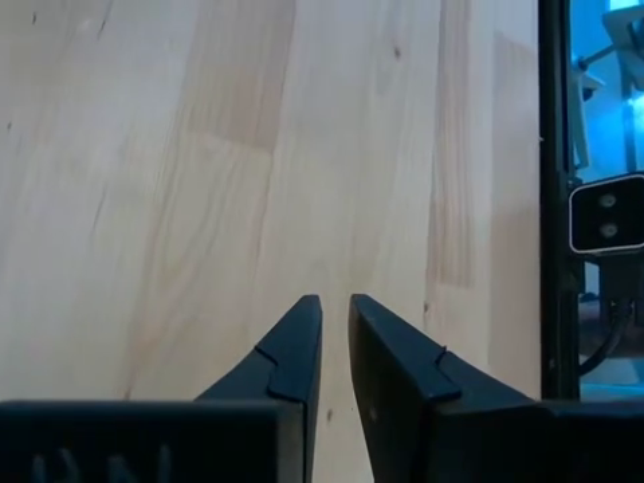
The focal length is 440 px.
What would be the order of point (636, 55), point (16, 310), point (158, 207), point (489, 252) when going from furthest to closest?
1. point (636, 55)
2. point (489, 252)
3. point (158, 207)
4. point (16, 310)

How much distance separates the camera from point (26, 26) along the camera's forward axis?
16.3 cm

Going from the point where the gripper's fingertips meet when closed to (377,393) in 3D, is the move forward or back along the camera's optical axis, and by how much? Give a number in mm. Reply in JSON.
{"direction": "back", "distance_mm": 29}

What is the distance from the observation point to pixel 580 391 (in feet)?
0.925

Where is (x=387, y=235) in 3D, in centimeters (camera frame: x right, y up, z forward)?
(3.4, 0.3, 23.1)

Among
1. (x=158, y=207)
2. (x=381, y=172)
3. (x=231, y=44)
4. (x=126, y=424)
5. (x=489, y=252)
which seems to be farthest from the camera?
(x=489, y=252)

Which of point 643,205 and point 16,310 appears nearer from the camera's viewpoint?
point 16,310

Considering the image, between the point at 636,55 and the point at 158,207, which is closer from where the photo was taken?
the point at 158,207

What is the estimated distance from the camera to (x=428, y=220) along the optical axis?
24.8cm

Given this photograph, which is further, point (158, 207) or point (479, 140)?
point (479, 140)

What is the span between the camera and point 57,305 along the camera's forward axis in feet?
0.495

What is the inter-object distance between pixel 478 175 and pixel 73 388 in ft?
0.800

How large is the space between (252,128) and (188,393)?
0.121 m

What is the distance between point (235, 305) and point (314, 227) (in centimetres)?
5.5

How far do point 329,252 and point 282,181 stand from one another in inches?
1.61

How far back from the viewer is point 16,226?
14.9 cm

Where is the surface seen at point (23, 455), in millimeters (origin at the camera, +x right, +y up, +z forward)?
(-25, -18, 34)

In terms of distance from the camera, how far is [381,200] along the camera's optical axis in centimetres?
23.4

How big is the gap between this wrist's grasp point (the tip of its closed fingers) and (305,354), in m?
0.035

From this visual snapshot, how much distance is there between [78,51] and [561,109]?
0.314 metres

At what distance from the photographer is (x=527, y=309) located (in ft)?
0.902

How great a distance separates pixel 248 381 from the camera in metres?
0.064

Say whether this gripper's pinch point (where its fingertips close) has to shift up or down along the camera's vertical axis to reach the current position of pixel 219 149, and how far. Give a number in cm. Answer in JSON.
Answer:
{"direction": "up", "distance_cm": 6.2}

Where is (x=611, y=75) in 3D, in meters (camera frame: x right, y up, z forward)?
(0.876, 0.503, 1.374)

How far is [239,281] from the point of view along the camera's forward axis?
0.187 m

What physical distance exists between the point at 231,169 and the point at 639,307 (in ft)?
0.800

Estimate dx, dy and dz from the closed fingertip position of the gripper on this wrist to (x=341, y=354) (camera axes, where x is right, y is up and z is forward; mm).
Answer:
(6, -33, 95)
